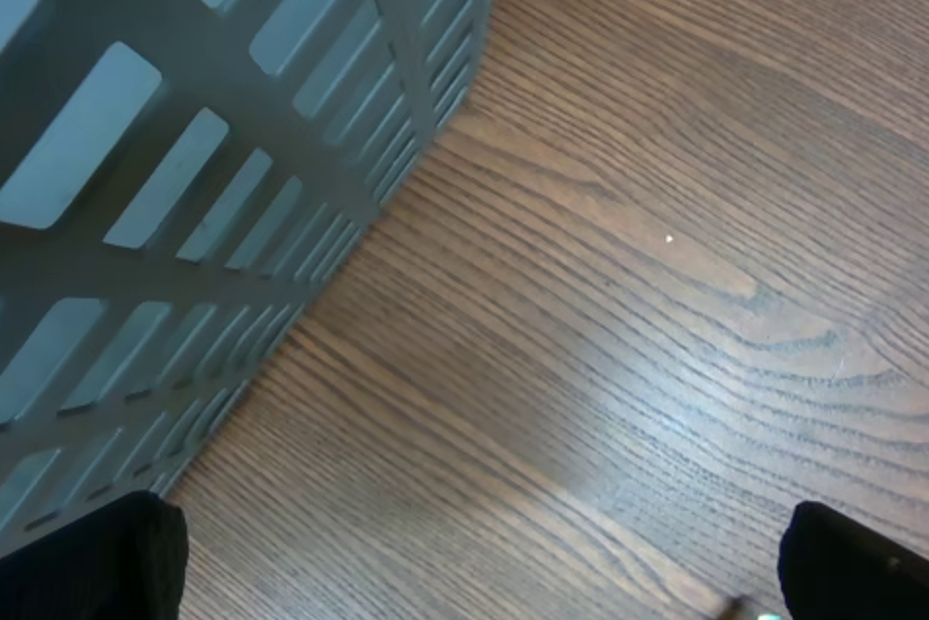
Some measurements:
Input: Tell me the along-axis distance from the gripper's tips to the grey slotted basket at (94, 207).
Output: 0.028 m
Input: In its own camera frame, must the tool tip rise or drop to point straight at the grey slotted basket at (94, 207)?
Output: Up
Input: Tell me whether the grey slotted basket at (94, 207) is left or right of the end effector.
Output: Left
